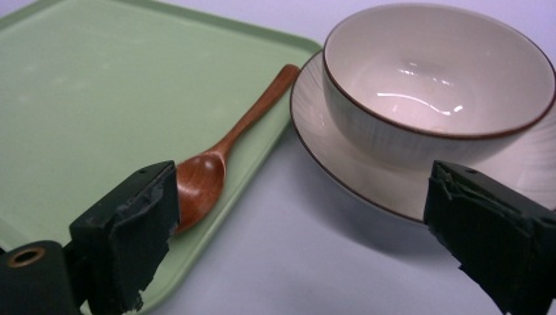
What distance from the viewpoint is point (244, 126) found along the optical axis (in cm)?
21.6

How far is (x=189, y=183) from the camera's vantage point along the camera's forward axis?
0.571 ft

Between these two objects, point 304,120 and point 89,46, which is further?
point 89,46

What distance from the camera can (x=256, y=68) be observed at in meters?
0.268

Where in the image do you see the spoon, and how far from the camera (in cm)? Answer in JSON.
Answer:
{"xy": [217, 163], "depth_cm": 18.8}

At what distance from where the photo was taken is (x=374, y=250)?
0.167 metres

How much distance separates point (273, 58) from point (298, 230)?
0.173 m

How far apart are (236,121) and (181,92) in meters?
0.065

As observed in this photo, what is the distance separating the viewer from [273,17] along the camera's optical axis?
0.329 metres

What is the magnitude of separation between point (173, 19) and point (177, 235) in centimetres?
26.8

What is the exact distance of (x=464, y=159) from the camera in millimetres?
135

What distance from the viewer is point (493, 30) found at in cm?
16.7

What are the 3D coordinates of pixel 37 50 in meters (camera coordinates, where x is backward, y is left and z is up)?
(-0.307, 0.260, 0.115)

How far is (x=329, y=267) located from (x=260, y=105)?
13.1 centimetres

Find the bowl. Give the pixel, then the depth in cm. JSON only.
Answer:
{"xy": [436, 79], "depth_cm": 19.0}

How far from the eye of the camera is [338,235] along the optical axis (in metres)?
0.173

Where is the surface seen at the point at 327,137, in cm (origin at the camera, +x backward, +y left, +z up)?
(-20.4, -3.5, 1.4)

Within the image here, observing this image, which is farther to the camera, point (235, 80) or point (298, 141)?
point (235, 80)

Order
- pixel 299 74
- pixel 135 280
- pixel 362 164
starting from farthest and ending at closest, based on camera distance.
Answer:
1. pixel 299 74
2. pixel 362 164
3. pixel 135 280
